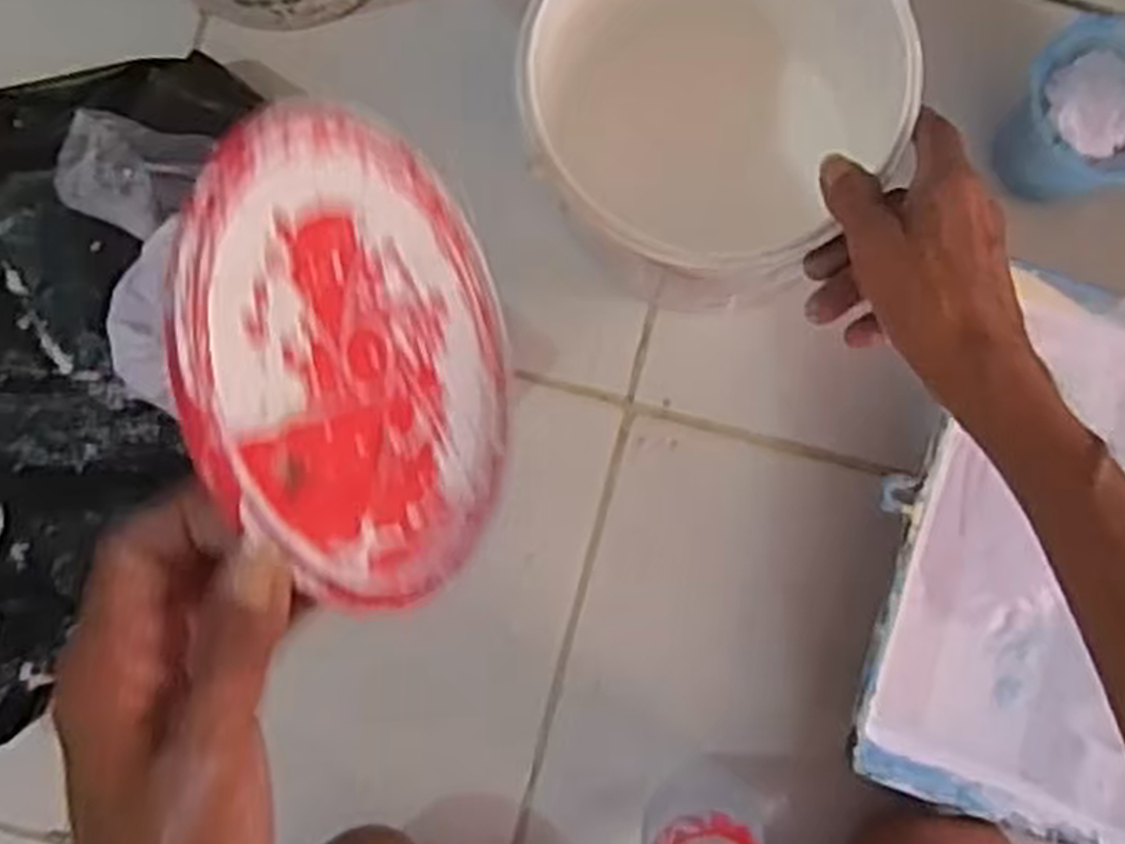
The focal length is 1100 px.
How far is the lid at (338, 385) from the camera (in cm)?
39.5
